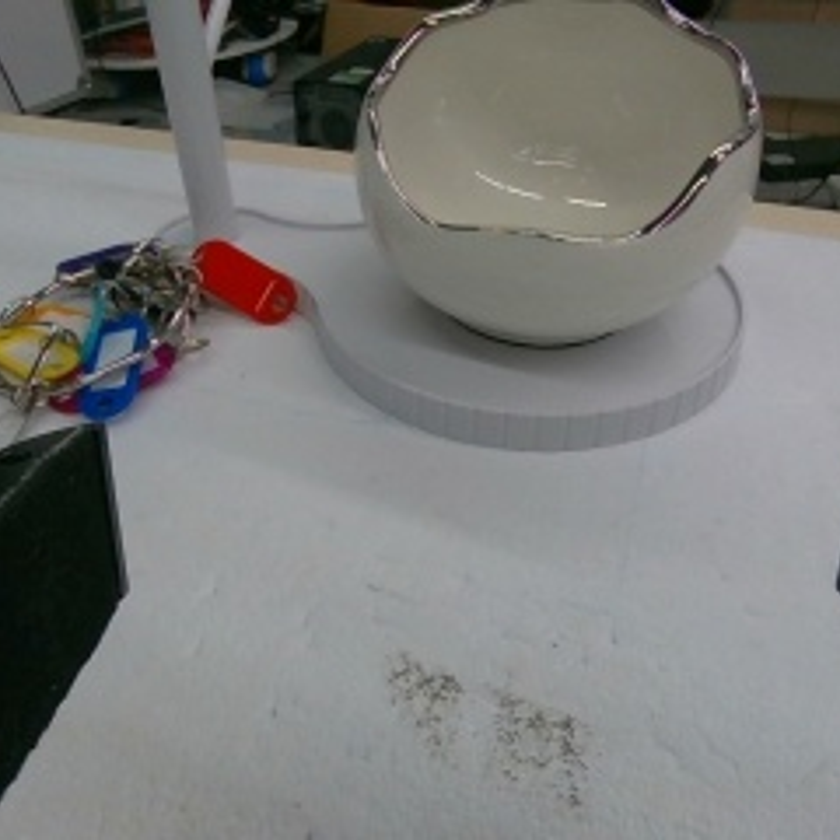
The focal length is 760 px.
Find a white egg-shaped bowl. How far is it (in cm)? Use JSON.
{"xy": [561, 131], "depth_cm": 29.8}
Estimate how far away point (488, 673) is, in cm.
18.9
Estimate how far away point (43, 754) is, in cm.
17.6
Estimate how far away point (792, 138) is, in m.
2.020
